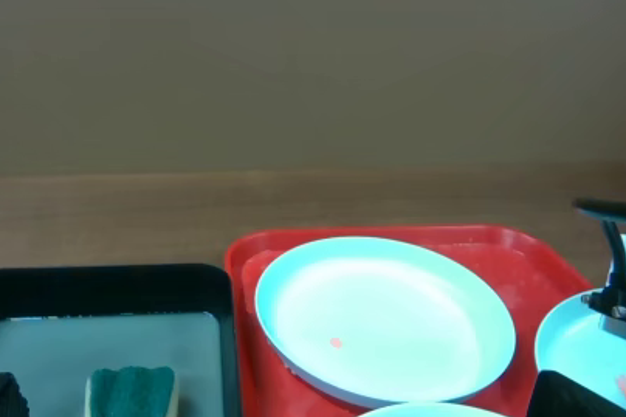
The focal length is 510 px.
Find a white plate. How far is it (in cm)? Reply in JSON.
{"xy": [389, 327], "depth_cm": 37.8}
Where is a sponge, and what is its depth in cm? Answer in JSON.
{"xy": [130, 396], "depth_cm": 27.3}
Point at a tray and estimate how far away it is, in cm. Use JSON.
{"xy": [293, 414], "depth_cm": 30.5}
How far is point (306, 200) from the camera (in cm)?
56.7
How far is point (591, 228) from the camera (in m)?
0.540
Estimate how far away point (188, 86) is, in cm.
57.9
